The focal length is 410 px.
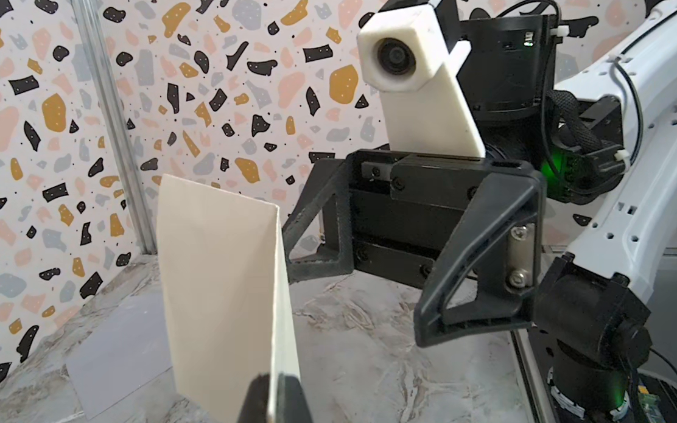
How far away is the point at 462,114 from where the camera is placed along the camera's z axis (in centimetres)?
21.1

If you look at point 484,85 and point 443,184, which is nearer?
point 443,184

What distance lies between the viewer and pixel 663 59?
0.363 meters

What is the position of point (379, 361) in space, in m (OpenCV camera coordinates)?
(0.048, 0.181, 0.571)

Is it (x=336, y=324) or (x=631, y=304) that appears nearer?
(x=631, y=304)

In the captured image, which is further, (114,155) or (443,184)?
(114,155)

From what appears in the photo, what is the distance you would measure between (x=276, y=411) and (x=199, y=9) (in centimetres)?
78.5

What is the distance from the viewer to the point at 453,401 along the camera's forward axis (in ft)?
1.683

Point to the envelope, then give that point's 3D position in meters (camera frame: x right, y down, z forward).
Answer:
(115, 363), at (-0.335, 0.210, 0.588)

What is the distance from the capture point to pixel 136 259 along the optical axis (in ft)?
2.807

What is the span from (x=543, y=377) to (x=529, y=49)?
1.298 ft

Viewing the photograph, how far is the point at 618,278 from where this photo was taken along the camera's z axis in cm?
42.0

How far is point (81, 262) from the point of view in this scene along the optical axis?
74.0cm

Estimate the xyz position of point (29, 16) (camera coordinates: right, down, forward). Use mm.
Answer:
(-535, -315, 612)

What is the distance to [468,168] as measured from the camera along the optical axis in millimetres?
205

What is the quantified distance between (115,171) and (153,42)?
0.271m

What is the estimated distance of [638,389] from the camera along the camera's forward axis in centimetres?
51.9

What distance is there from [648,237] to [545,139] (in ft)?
0.674
